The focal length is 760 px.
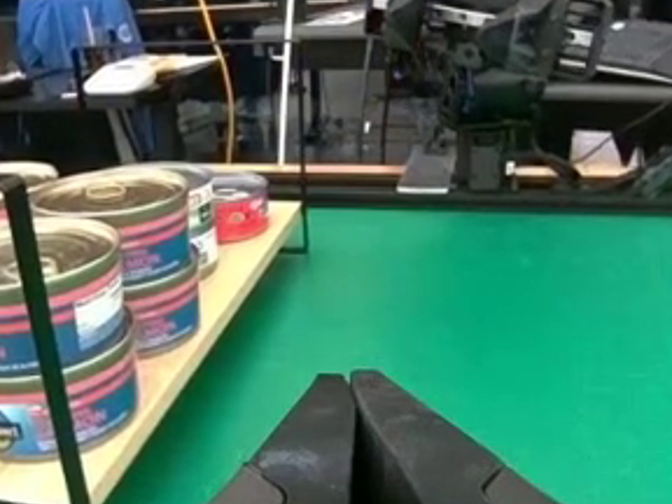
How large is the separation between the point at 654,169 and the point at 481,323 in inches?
11.60

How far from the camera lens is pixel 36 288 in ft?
0.802

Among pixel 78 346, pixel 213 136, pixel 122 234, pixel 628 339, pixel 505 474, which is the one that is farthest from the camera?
pixel 213 136

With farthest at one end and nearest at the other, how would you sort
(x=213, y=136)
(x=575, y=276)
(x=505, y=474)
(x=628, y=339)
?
(x=213, y=136), (x=575, y=276), (x=628, y=339), (x=505, y=474)

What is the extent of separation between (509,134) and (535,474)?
16.86 inches

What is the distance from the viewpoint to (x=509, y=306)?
54.5 cm

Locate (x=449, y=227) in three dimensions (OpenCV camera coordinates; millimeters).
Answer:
(102, -22, 701)

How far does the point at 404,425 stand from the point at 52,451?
269mm

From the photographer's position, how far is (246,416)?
42.2 centimetres

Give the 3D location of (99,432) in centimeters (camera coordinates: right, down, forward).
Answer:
(-10.3, 7.9, 32.0)

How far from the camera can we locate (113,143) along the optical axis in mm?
2584

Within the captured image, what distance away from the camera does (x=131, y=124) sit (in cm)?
244.7

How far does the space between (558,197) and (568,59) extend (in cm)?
20.5

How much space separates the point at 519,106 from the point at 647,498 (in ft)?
1.448

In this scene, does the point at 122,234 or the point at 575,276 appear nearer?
the point at 122,234

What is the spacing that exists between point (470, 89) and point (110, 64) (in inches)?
79.48

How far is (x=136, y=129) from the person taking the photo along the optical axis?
8.051 feet

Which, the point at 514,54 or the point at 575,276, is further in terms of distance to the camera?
the point at 575,276

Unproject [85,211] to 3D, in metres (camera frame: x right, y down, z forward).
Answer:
(-0.130, -0.021, 0.382)

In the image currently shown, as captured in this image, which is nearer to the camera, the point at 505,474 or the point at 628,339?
the point at 505,474

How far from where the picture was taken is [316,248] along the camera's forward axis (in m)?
0.660

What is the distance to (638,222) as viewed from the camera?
700mm

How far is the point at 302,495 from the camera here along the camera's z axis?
68 millimetres
